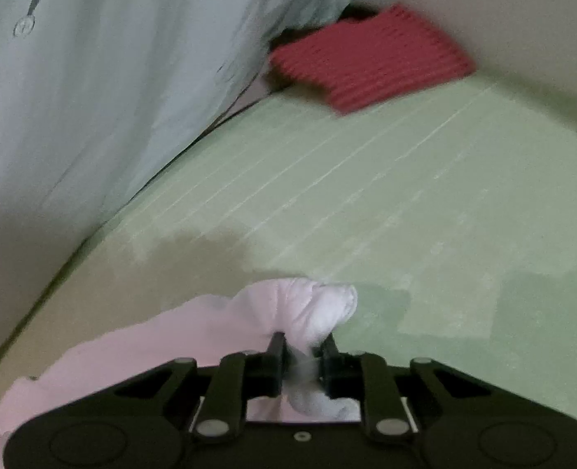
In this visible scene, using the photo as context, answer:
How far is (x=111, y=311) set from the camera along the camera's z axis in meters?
0.268

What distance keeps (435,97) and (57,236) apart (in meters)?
0.542

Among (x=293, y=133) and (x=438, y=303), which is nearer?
(x=438, y=303)

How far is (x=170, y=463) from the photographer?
39mm

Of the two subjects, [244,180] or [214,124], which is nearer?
[244,180]

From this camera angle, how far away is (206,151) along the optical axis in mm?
420

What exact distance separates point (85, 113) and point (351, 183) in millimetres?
331

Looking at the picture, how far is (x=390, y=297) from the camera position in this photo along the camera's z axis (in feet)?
0.608

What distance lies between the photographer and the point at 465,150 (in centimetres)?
25.6

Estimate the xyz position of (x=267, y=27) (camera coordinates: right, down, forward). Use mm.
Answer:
(-40, -353, 435)

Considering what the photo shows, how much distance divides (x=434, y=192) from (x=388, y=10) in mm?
392

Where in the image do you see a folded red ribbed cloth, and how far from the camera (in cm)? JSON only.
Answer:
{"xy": [368, 58], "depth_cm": 37.7}

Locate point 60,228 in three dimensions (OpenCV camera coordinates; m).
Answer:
(-0.320, -0.017, 0.343)

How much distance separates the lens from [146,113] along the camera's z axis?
0.369 m

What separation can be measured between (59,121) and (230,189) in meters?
0.241

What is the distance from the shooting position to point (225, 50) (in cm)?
39.2

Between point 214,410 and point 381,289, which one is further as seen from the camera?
point 381,289

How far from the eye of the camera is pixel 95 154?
34.2cm

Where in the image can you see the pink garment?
[298, 303]
